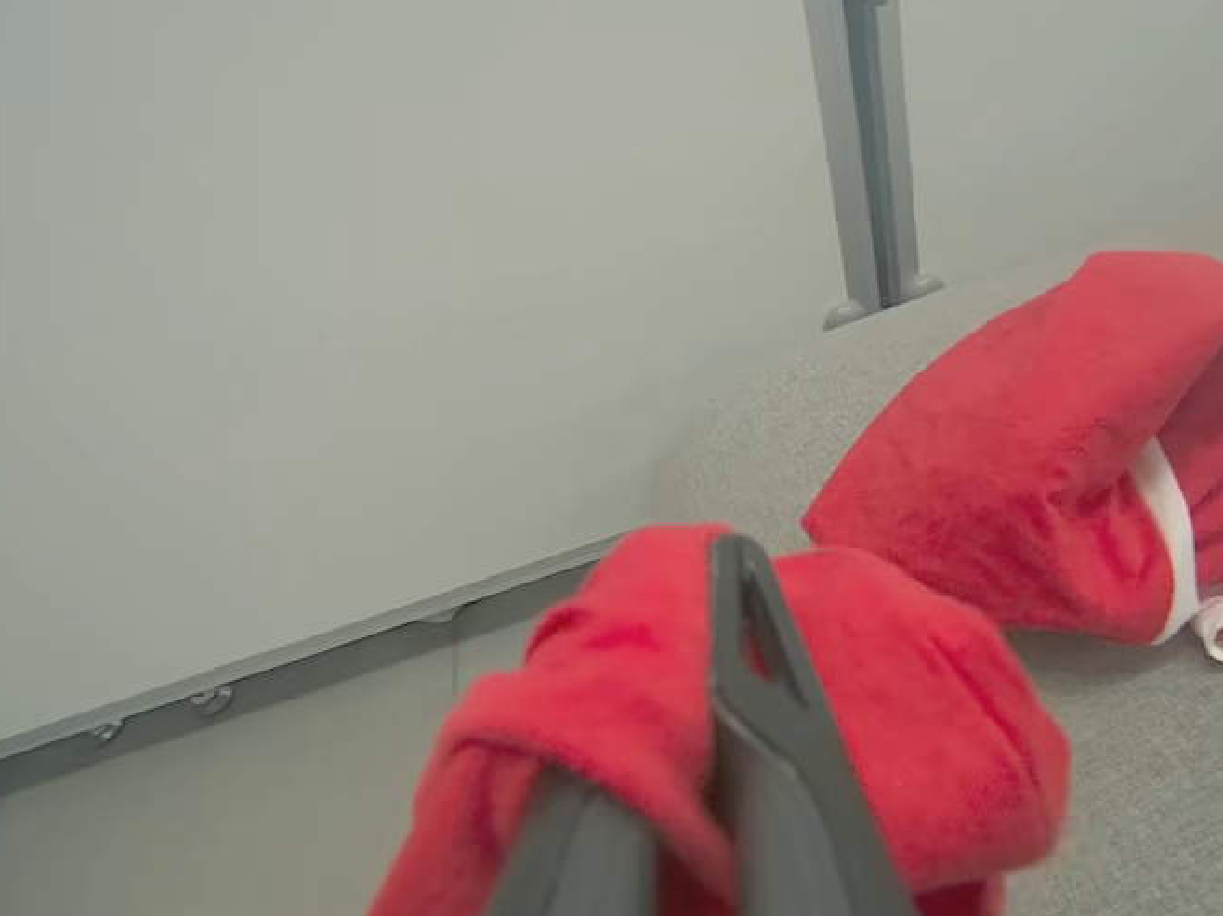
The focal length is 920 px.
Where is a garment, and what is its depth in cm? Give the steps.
Location: (1130, 472)
Edge pixels: (1090, 632), (1153, 252)
Size in the image = sqrt((1153 - 1090)^2 + (632 - 252)^2) = 385 px
Physical size ≈ 11.1 cm
Distance = focal length * physical size / size in the image = 920 * 11.1 / 385 = 26.5 cm
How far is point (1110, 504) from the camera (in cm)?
25.2
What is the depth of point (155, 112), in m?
0.604
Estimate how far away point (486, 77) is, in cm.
64.6
